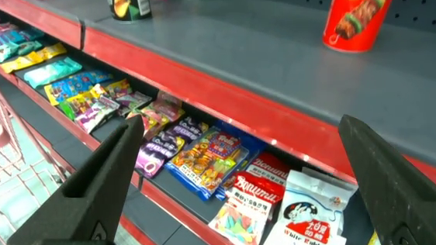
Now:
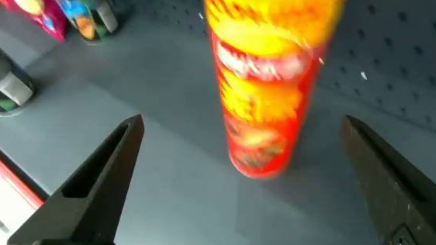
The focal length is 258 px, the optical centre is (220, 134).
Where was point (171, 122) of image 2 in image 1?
[268, 31]
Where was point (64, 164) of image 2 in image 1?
[186, 42]
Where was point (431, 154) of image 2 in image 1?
out of view
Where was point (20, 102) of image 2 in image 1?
[142, 14]
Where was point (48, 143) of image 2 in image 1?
[168, 34]
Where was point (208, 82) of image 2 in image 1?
[290, 18]
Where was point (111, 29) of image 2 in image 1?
out of view
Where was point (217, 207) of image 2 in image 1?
[323, 63]
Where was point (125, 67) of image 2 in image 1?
[220, 10]
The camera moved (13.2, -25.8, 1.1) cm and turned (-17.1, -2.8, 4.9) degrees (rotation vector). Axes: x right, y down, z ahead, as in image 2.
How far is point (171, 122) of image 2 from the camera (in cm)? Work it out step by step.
In image 1: (268, 31)
Lens distortion: small
With the camera's turn undone = (268, 31) rotated by (17.1, 2.8, -4.9) degrees = (277, -81)
Parallax in y = -81 - 122 = -203 px
Pixels from centre = -81 - 134 = -215 px
Depth = (focal length · move down - pixels from centre · move ahead) / parallax = (258 · (-25.8) - (-215) · 1.1) / (-203) = (-6656.4 - (-236.5)) / (-203) = -6419.9 / (-203) = 31.6 cm
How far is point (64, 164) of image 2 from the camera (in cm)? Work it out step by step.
In image 1: (186, 42)
Lens distortion: small
With the camera's turn undone = (186, 42) rotated by (17.1, 2.8, -4.9) degrees = (181, -54)
Parallax in y = -54 - 164 = -218 px
Pixels from centre = -54 - 134 = -188 px
Depth = (focal length · move down - pixels from centre · move ahead) / parallax = (258 · (-25.8) - (-188) · 1.1) / (-218) = (-6656.4 - (-206.8)) / (-218) = -6449.6 / (-218) = 29.6 cm
